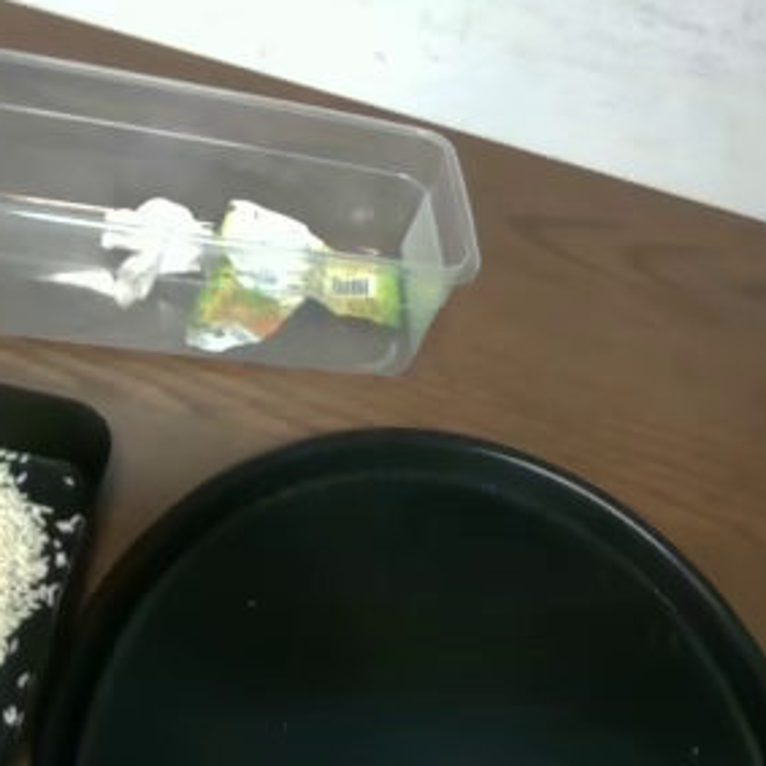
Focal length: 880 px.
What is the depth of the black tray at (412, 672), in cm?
44.4
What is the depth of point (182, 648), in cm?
39.7
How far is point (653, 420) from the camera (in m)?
0.577
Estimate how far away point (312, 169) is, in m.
0.535
